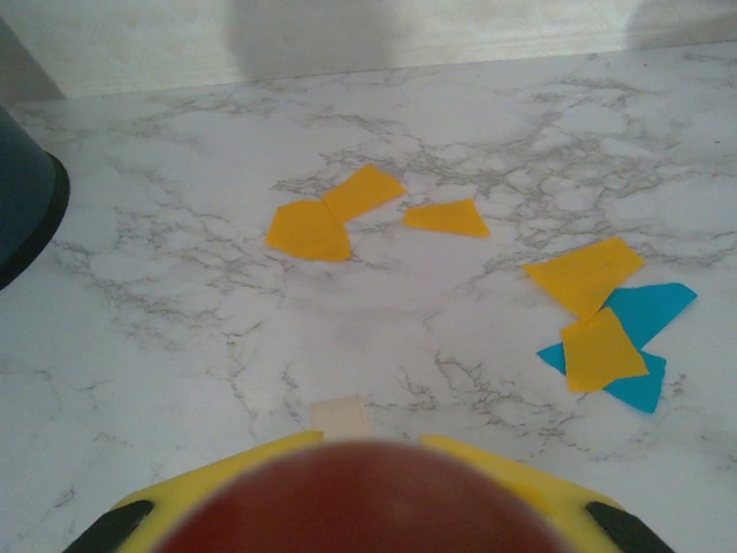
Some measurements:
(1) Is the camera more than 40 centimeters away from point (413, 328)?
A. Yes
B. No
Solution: B
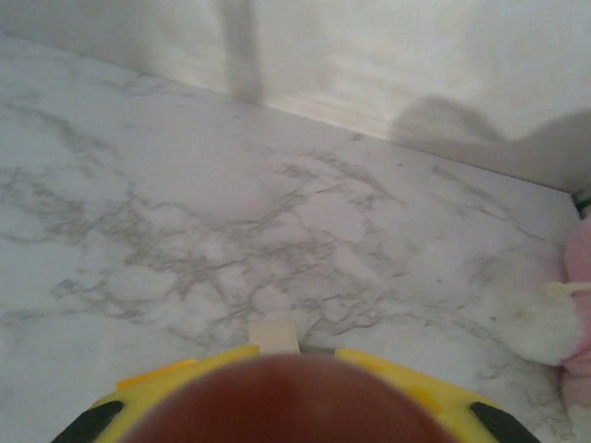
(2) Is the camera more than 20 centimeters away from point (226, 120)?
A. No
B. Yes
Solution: B
